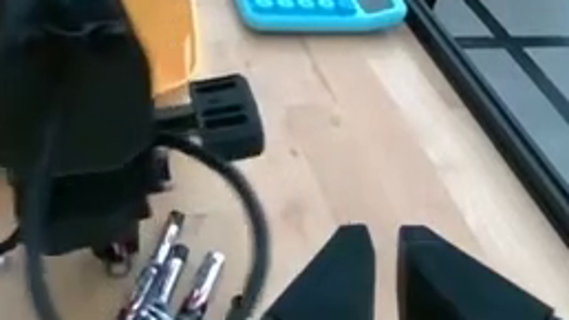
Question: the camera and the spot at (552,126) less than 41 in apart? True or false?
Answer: False.

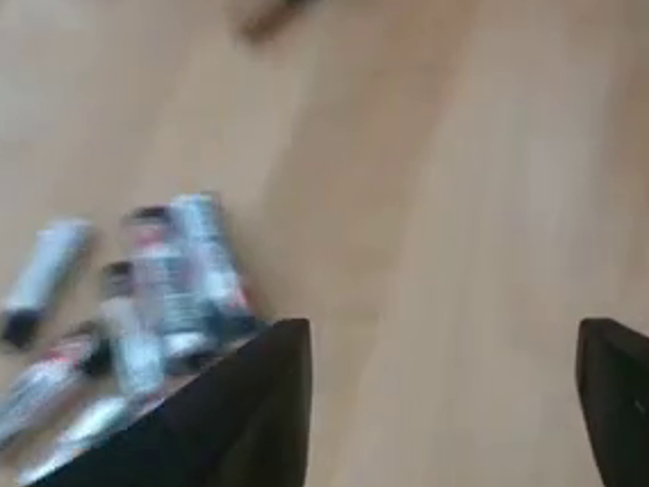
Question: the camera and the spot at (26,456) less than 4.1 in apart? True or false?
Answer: False.

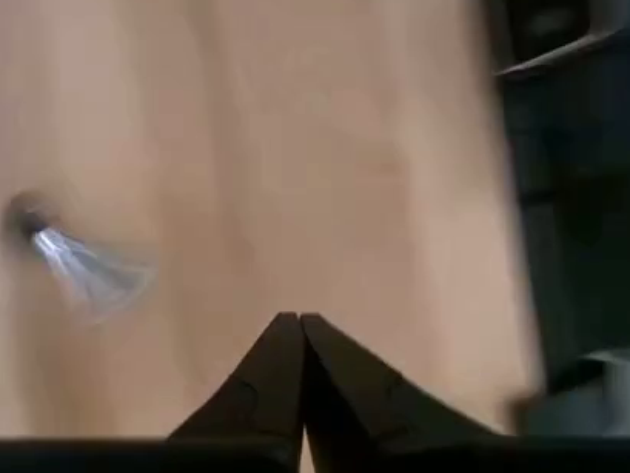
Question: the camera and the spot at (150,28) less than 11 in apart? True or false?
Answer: True.

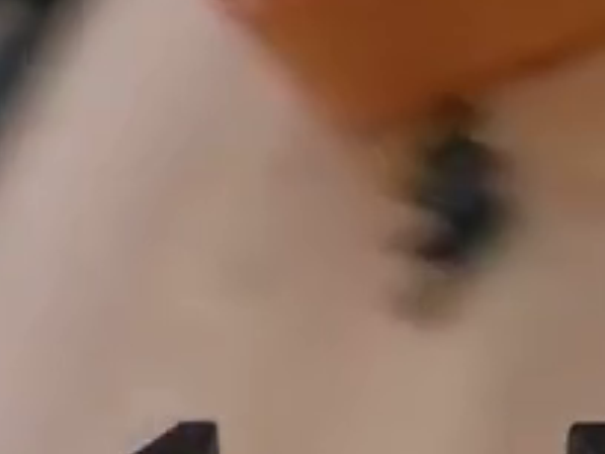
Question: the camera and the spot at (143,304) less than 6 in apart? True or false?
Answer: False.

